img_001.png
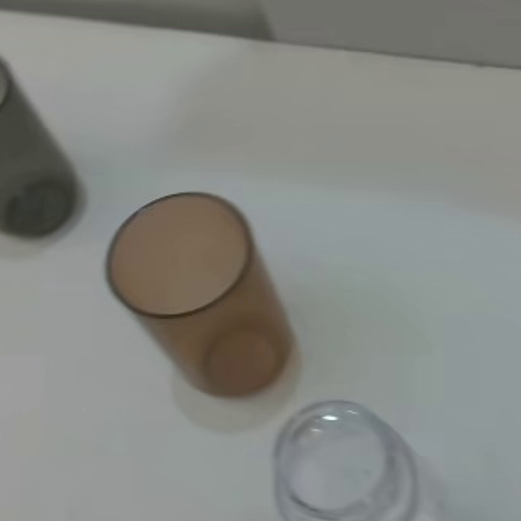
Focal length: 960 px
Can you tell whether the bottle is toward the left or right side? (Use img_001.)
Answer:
right
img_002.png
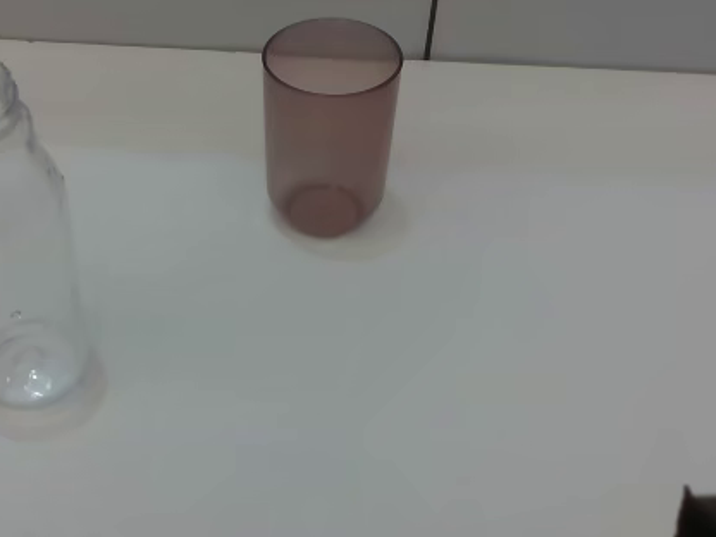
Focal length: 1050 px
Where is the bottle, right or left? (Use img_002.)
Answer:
left
